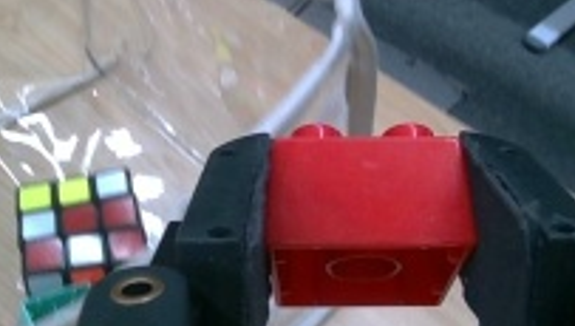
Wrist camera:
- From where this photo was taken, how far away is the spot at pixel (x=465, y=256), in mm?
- ~93 mm
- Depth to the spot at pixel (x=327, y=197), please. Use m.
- ~0.095 m
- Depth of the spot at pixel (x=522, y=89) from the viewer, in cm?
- ~149.4 cm
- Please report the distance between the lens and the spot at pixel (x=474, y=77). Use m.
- ~1.502 m
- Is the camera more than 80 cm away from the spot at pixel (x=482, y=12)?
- yep
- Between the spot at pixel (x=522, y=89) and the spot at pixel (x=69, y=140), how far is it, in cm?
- ~131.5 cm
